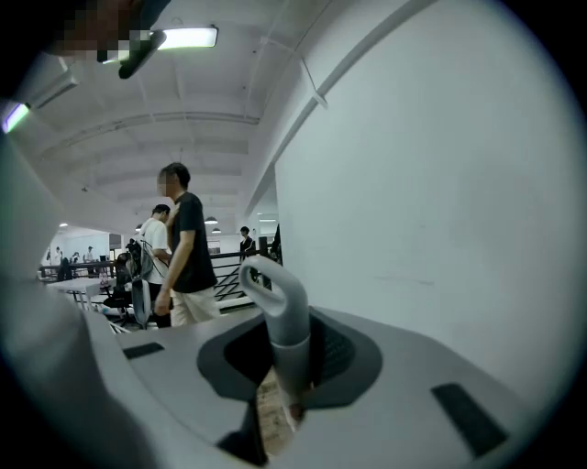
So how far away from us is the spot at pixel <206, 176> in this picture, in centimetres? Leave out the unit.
368.2
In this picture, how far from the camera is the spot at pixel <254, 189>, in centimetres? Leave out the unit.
245.4
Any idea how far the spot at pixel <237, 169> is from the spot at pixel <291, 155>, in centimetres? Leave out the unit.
352.2
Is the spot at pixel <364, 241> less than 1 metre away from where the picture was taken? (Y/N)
Y
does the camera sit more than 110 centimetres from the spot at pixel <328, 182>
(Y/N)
N
